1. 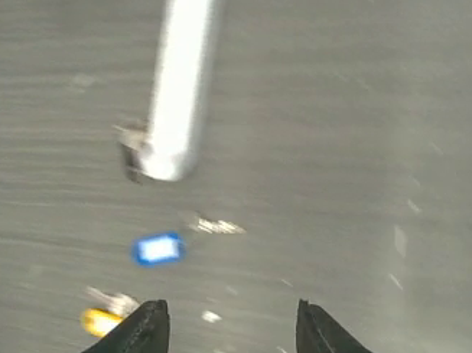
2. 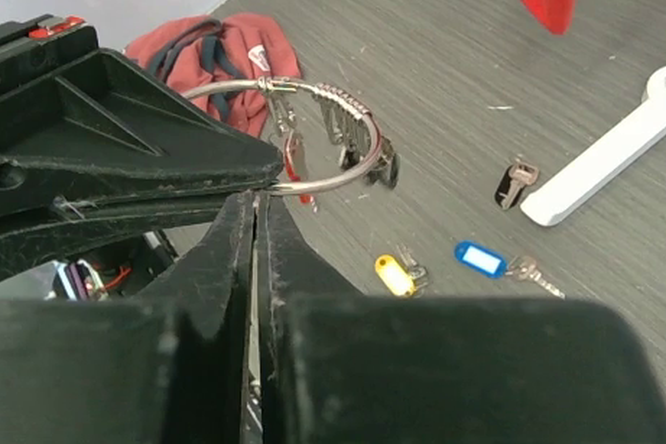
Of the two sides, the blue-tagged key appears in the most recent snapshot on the right.
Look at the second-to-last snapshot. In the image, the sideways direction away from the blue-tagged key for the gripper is right.
